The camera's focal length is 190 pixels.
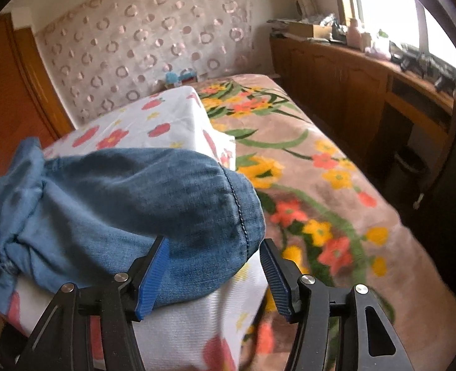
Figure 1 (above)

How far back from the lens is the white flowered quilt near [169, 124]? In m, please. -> 0.257 meters
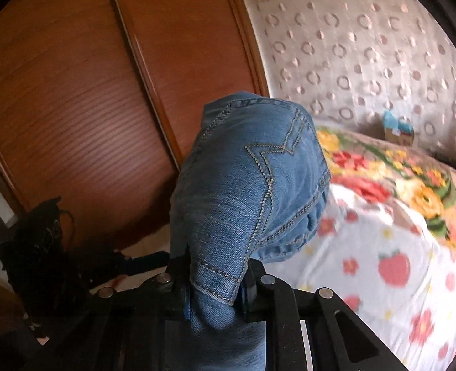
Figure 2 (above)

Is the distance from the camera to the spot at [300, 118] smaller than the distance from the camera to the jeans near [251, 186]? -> No
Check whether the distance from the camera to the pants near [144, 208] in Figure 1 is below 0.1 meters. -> No
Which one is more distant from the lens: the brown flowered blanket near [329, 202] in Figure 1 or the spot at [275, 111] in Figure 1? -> The spot at [275, 111] in Figure 1
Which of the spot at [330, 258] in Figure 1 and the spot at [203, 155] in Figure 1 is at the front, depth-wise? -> The spot at [203, 155] in Figure 1
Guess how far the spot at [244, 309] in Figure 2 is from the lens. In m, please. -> 0.066 meters
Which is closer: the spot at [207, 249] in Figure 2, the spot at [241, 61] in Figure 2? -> The spot at [207, 249] in Figure 2
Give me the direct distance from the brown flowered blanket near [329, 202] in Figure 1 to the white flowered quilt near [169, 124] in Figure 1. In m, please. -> 0.381 meters
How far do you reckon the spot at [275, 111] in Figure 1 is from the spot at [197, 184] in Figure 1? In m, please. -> 0.749 meters
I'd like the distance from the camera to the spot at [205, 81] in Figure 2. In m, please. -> 0.850 meters
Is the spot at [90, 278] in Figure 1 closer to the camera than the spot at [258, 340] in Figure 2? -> No
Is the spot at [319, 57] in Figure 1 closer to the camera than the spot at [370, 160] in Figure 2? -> No
